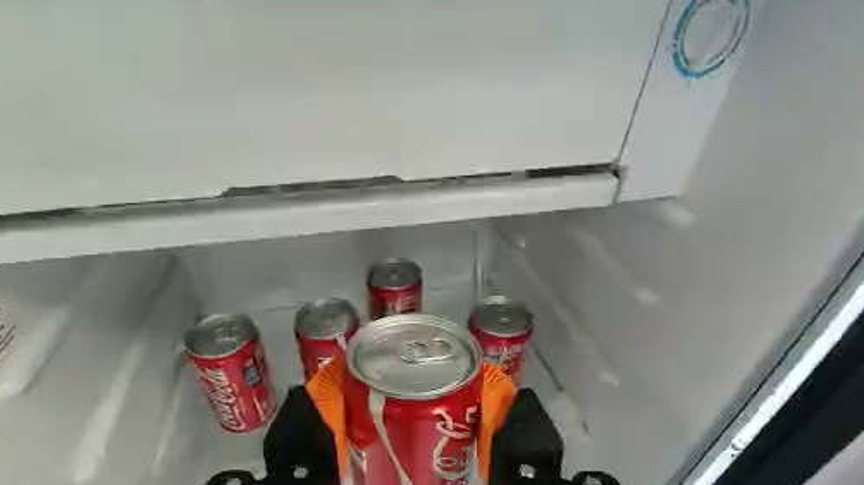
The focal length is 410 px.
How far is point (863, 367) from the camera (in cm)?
18.1
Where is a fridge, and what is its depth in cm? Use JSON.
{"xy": [639, 105], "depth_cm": 20.8}
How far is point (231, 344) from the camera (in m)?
0.332
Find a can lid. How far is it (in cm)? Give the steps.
Pixel: (407, 355)
Endpoints: (348, 356), (479, 356)
Size in the image = 479 - 348 = 131 px
Physical size: about 5.1 cm
Depth = focal length * physical size / size in the image = 410 * 5.1 / 131 = 16.0 cm
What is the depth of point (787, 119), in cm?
18.8
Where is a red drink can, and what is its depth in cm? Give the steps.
Pixel: (394, 281)
Endpoints: (369, 288), (420, 288)
Size in the image = 420 - 369 = 51 px
Physical size: about 5.1 cm
Depth = focal length * physical size / size in the image = 410 * 5.1 / 51 = 41.0 cm
